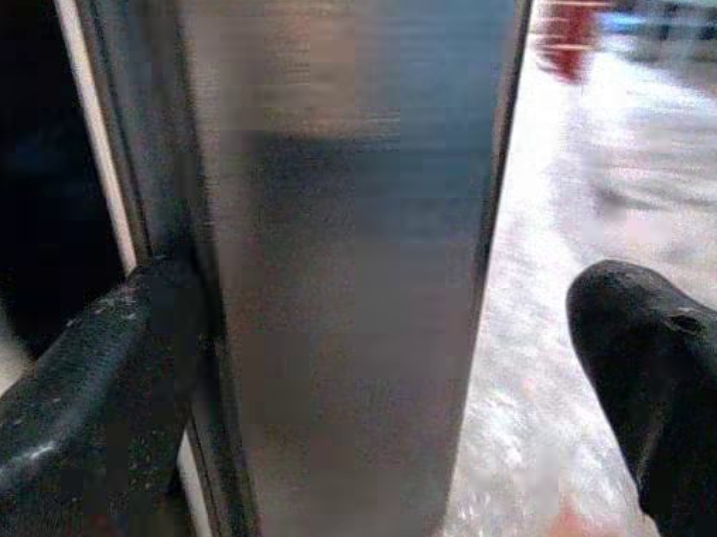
From the viewpoint of this photo, the point at (214, 492) is 12 centimetres away.
The picture puts the point at (208, 207) at a depth of 9 centimetres.
The range from the camera to the point at (350, 201) is 10 centimetres.
The distance separating the point at (219, 266) and the point at (214, 492) is roughly 6 centimetres.
Comparing how far the point at (458, 168) and the point at (276, 65) are from the camera, the farther is the point at (458, 168).
From the viewpoint of this photo, the point at (344, 68) is 8 centimetres away.
From the lens, the point at (219, 266) is about 9 centimetres away.
distance from the point at (208, 207) to the point at (276, 65) is roughly 2 centimetres
